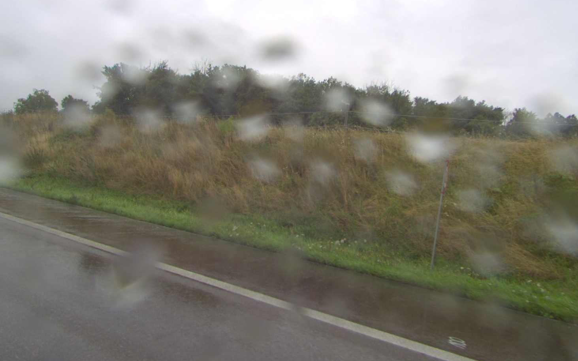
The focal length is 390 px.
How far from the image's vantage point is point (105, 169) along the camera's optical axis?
19206 mm

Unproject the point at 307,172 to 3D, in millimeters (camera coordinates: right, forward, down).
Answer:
(704, 14964, -285)

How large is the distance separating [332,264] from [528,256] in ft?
18.1

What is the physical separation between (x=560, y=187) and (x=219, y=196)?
1175 cm

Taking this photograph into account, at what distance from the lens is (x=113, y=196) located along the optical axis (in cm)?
1699

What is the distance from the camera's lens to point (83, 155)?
20801 mm

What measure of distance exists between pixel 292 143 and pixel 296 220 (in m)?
5.62

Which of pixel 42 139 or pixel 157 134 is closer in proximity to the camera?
pixel 157 134

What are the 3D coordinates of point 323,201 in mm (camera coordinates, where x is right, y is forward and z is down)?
(1243, 14201, 723)

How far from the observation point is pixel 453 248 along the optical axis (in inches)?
430

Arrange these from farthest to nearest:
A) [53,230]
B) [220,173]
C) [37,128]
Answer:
[37,128] > [220,173] > [53,230]

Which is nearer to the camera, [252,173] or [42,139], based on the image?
[252,173]

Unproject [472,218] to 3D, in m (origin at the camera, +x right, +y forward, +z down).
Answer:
(5.43, 11.67, 1.09)

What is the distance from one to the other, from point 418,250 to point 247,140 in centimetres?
994

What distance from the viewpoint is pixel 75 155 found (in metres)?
22.8

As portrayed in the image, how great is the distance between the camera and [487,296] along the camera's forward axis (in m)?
7.30

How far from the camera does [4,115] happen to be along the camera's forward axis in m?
35.1

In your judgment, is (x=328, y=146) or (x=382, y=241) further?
(x=328, y=146)

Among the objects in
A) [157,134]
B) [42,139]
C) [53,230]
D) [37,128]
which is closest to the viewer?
[53,230]

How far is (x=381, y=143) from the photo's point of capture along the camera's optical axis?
17.0 metres

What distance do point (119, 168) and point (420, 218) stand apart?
14.5 metres

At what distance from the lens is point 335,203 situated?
13640mm

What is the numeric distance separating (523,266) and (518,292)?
2778 mm
